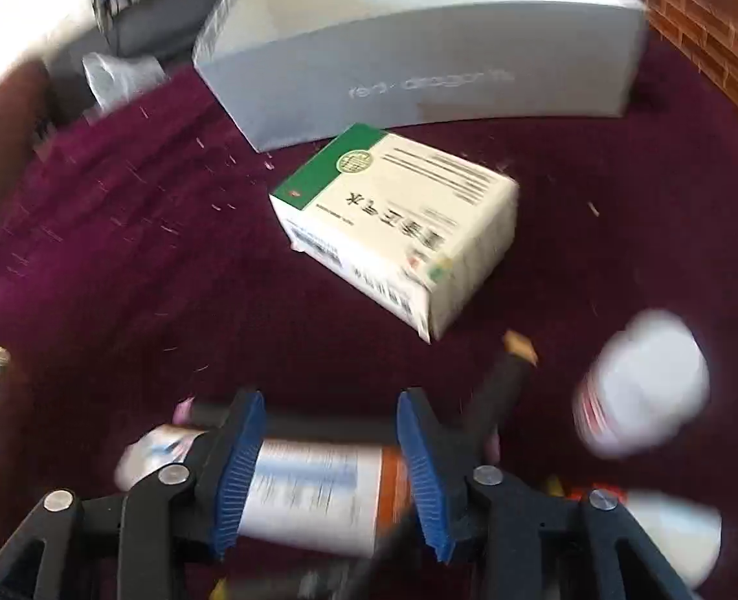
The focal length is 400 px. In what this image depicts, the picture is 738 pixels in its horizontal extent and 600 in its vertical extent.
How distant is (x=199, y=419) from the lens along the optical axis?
0.534 ft

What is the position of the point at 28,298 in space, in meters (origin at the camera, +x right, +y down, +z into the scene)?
(-0.302, -0.001, 0.259)

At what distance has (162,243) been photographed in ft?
0.798

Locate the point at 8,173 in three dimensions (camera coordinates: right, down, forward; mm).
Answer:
(-1231, -450, 895)

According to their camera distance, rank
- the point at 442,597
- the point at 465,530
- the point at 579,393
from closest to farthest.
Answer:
1. the point at 465,530
2. the point at 442,597
3. the point at 579,393

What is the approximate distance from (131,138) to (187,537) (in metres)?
0.423

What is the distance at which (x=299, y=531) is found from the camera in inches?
4.86

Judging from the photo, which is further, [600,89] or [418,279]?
[600,89]

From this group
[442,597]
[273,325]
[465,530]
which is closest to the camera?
[465,530]

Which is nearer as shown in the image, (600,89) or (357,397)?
(357,397)

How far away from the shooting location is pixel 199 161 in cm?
28.2

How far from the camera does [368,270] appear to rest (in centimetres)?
16.8

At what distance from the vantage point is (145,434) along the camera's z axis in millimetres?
171

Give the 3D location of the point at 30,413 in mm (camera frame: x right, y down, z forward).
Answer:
(-234, 81, 194)

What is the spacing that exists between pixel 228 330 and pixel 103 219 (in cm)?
19.7

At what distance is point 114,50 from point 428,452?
1.448 m

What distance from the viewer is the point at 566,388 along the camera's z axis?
0.148m

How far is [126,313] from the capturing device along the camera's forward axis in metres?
0.218

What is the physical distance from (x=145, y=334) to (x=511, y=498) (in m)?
0.211

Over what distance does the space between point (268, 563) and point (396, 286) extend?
12.6 cm

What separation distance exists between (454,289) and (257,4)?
29.4 cm

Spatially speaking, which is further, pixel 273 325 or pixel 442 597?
pixel 273 325

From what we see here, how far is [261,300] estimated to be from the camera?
20.1 centimetres
